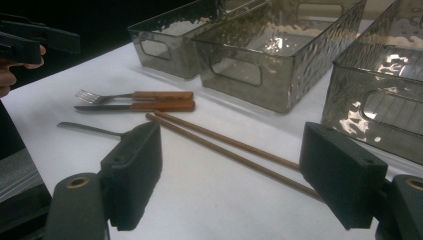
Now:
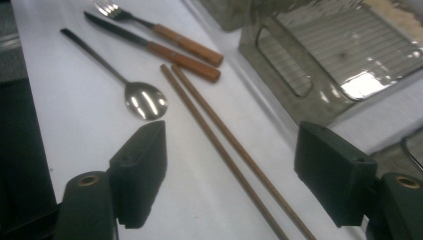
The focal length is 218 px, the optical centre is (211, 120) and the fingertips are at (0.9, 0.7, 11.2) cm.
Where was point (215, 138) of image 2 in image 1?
[208, 143]
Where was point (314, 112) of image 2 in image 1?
[274, 87]
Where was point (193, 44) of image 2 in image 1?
[166, 93]
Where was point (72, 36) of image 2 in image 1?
[67, 124]
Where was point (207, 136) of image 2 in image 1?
[200, 145]
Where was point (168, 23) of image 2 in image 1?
[142, 90]
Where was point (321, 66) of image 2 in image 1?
[261, 53]
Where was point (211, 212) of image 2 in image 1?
[227, 197]
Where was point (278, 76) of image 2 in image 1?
[240, 82]
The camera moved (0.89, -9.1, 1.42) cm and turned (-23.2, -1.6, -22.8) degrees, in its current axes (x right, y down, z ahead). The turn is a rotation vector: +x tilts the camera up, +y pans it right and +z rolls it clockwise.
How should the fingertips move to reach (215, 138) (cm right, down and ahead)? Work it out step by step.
Same point in image 1: (208, 143)
Lens distortion: small
Corrected for the turn = (208, 143) rotated by (23.2, 1.6, 22.8) degrees = (223, 53)
Disparity in y = 53 - 138 = -85 px
Pixels from centre = 53 - 120 = -67 px
Depth = (focal length · move down - pixels from centre · move ahead) / disparity = (218 · (-9.1) - (-67) · 1.42) / (-85) = (-1983.8 - (-95.14)) / (-85) = -1888.66 / (-85) = 22.2 cm
Right of the camera = (x - centre x) · depth / focal length = (215 - 211) · 22.2 / 218 = 0.4 cm
Down from the camera = (y - centre y) · depth / focal length = (138 - 120) · 22.2 / 218 = 1.8 cm
Offset = (right, down, depth) - fingertips = (0.4, 1.8, 22.2) - (0.9, 0.7, 11.2) = (-0.5, 1.1, 11.0) cm
Between the fingers? no
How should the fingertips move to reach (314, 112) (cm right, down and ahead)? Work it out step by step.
Same point in image 1: (274, 87)
Lens distortion: small
Corrected for the turn = (274, 87) rotated by (23.2, 1.6, 22.8) degrees = (317, 22)
Disparity in y = 22 - 112 = -90 px
Pixels from centre = 22 - 120 = -98 px
Depth = (focal length · move down - pixels from centre · move ahead) / disparity = (218 · (-9.1) - (-98) · 1.42) / (-90) = (-1983.8 - (-139.16)) / (-90) = -1844.64 / (-90) = 20.5 cm
Right of the camera ≈ 9.8 cm
Down from the camera ≈ -0.7 cm
Offset = (right, down, depth) - fingertips = (9.8, -0.7, 20.5) - (0.9, 0.7, 11.2) = (8.9, -1.4, 9.3) cm
Between the fingers? no
